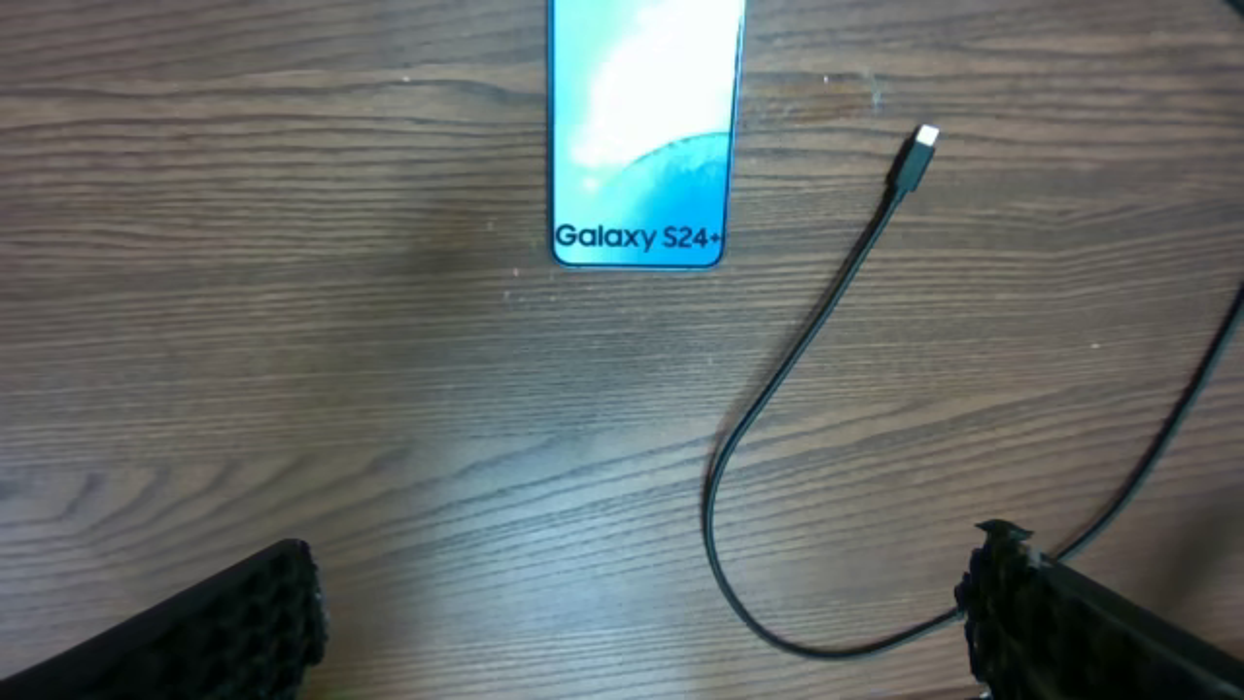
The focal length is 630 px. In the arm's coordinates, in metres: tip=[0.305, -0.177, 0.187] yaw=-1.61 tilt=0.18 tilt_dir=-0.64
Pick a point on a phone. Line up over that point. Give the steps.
Phone: at (646, 55)
Going straight down, the gripper lands at: (576, 291)
Gap right in the picture ≈ 0.028 m
Gap up in the picture ≈ 0.097 m
Picture right, in the arm's axes = (cos(yaw), sin(yaw)) = (cos(-1.61), sin(-1.61)) = (-0.039, -0.999)
Picture up, in the arm's axes = (-sin(yaw), cos(yaw)) = (0.999, -0.039)
Move = gap right × picture right + gap up × picture up = 0.028 × (-0.039, -0.999) + 0.097 × (0.999, -0.039) = (0.096, -0.032) m
Target = tip + move = (0.305, -0.177) + (0.096, -0.032) = (0.401, -0.209) m
Distance to move = √(0.096² + (-0.032)²) = 0.101 m
Already lined up (within 0.02 m)? 0.101 ≥ 0.02, so no
